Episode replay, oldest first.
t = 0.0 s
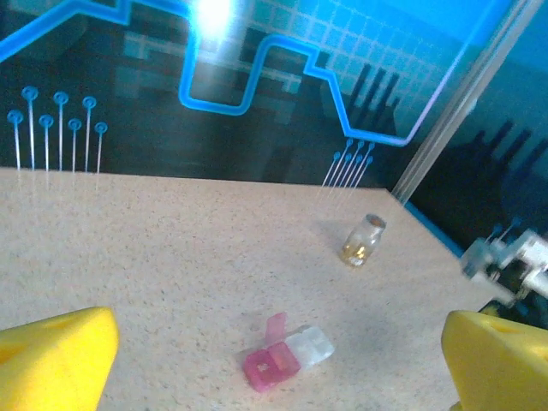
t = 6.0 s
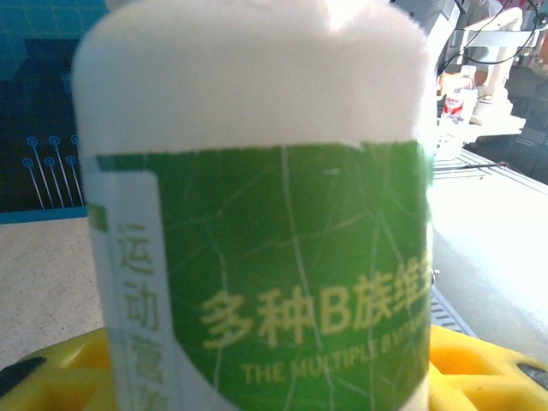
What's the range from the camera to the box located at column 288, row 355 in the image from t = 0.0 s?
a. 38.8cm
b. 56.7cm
a
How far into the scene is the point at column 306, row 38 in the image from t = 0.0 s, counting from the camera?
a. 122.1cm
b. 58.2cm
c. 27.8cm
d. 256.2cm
b
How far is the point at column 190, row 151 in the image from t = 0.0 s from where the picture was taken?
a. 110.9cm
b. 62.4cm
b
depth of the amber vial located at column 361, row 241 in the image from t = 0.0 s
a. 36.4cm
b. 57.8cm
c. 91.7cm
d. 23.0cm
b
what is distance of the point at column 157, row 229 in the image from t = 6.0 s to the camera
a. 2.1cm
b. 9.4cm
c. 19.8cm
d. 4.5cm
d
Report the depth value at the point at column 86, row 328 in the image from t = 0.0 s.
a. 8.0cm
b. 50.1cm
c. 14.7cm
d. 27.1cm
a
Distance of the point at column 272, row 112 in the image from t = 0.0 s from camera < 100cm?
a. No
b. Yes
b
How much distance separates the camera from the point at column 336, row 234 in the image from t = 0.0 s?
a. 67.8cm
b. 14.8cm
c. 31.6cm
a
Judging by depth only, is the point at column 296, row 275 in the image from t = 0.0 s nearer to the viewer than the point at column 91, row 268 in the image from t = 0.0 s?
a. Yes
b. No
b
